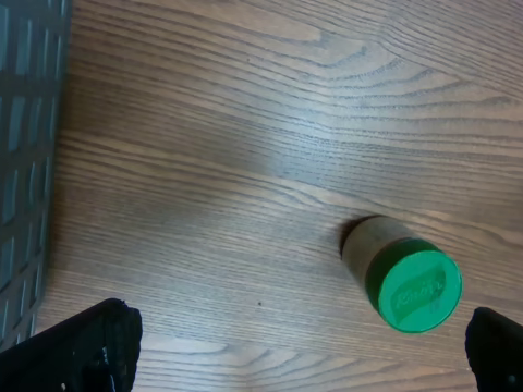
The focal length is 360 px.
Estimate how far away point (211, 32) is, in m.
0.26
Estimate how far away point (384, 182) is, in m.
0.32
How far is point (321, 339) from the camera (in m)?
0.34
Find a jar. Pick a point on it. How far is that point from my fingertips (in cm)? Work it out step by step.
Where the fingertips would meet: at (296, 322), depth ~ 9.5 cm
Jar: at (405, 272), depth ~ 24.5 cm
Ahead = object depth - fingertip depth = 24.5 - 9.5 = 15.0 cm
Right of the fingertips ~ 7.4 cm
Down from the fingertips ~ 1.9 cm
Total distance = sqrt(ahead**2 + right**2 + down**2) = sqrt(15.0**2 + 7.4**2 + 1.9**2) = 16.8 cm
